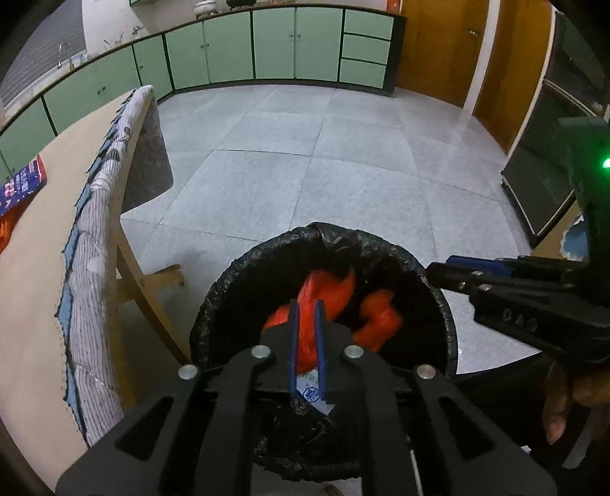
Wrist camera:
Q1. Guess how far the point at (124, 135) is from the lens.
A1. Roughly 0.133 m.

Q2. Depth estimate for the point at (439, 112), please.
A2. Roughly 1.512 m.

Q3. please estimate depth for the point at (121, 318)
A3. Roughly 0.524 m.

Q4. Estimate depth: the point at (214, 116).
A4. Roughly 1.252 m.

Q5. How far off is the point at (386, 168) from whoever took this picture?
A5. Roughly 0.925 m.

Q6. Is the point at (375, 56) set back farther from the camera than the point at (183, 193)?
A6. Yes.

